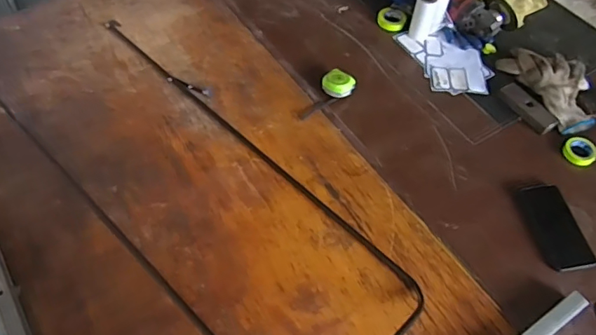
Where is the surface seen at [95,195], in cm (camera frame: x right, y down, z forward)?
(-34.6, 4.7, 84.9)

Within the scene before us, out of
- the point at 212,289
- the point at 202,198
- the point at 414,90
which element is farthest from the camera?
the point at 414,90

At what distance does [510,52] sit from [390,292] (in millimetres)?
646

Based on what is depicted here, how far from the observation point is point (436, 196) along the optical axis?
0.88m

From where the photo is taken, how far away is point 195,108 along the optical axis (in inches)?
38.96

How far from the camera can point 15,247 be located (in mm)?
823

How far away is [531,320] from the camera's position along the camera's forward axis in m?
0.75

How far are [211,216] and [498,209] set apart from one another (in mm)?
489

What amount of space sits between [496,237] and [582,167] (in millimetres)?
247

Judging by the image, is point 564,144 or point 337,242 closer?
point 337,242

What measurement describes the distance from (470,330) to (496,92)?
51.1 cm

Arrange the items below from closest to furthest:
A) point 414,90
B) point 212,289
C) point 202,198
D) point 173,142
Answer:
point 212,289
point 202,198
point 173,142
point 414,90

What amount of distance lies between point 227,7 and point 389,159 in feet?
1.82

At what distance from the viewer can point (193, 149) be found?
36.86 inches

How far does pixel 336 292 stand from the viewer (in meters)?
0.78

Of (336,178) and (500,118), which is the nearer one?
(336,178)

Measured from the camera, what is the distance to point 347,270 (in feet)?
2.65

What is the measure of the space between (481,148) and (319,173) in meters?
0.32

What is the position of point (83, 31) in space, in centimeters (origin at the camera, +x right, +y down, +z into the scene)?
(-48.2, -30.6, 111.4)

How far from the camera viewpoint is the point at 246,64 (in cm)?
106.6

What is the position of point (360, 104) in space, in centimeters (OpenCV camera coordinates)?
(12.6, -12.6, 100.1)

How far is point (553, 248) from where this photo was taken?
82.1 cm
